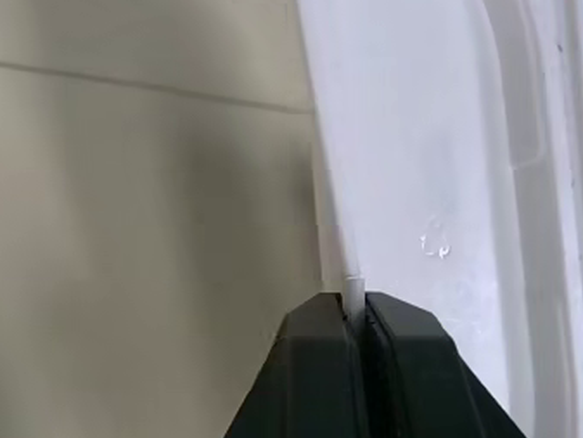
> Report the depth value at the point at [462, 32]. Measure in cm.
Maybe 16.1 centimeters.
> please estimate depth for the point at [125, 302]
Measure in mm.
Approximately 215 millimeters.
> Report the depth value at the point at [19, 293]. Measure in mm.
Roughly 190 millimeters.
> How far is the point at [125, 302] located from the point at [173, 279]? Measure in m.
Close to 0.021 meters.
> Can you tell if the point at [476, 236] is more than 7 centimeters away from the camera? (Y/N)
Y
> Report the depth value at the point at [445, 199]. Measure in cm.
Depth: 14.6 centimeters.
